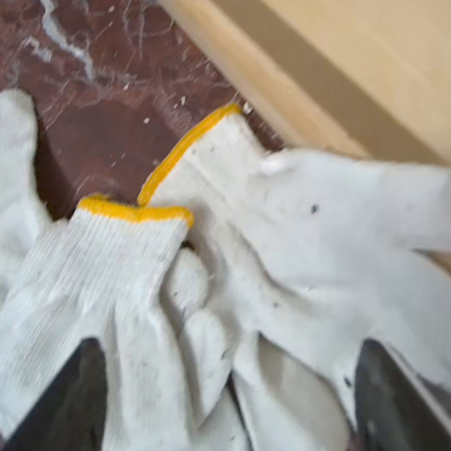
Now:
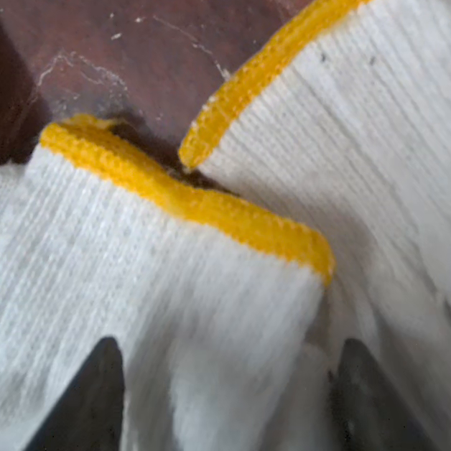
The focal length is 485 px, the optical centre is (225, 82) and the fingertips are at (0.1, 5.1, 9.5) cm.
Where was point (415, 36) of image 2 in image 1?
[227, 138]
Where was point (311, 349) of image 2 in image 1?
[184, 248]
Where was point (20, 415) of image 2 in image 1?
[66, 308]
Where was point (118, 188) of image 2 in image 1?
[111, 218]
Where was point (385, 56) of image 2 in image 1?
[216, 147]
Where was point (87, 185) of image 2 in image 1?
[98, 219]
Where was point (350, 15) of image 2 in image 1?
[203, 135]
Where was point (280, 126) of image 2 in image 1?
[178, 181]
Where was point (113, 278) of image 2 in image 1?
[108, 252]
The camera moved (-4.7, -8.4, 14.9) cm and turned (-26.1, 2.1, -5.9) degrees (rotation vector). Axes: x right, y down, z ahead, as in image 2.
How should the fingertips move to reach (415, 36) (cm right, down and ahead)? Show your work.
Match in image 1: (227, 138)
Lens distortion: small
With the camera's turn undone = (227, 138) rotated by (26.1, -2.1, 5.9) degrees = (214, -91)
Parallax in x = 214 - 415 = -201 px
Pixels from centre = 214 - 225 = -11 px
Depth = (focal length × move right - pixels from centre × move ahead) / parallax = (485 × (-4.7) - (-11) × 14.9) / (-201) = (-2279.5 - (-163.9)) / (-201) = -2115.6 / (-201) = 10.5 cm
Right of the camera = (x - centre x) × depth / focal length = (415 - 225) × 10.5 / 485 = 4.1 cm
Down from the camera = (y - centre y) × depth / focal length = (36 - 82) × 10.5 / 485 = -1.0 cm
From the fingertips = (right, down, depth) - fingertips = (4.1, -1.0, 10.5) - (0.1, 5.1, 9.5) = (4.0, -6.1, 1.0) cm
If I closed now, would that point be between the fingertips? no
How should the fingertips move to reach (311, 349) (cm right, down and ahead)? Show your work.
Match in image 1: (184, 248)
Lens distortion: small
With the camera's turn undone = (184, 248) rotated by (26.1, -2.1, 5.9) degrees = (163, 15)
Parallax in y = 15 - 349 = -334 px
Pixels from centre = 15 - 82 = -67 px
Depth = (focal length × move down - pixels from centre × move ahead) / parallax = (485 × (-8.4) - (-67) × 14.9) / (-334) = (-4074 - (-998.3)) / (-334) = -3075.7 / (-334) = 9.2 cm
Right of the camera ≈ 1.6 cm
Down from the camera ≈ 4.7 cm
From the fingertips = (right, down, depth) - fingertips = (1.6, 4.7, 9.2) - (0.1, 5.1, 9.5) = (1.5, -0.4, -0.3) cm
If I closed now, would that point be between the fingertips? yes
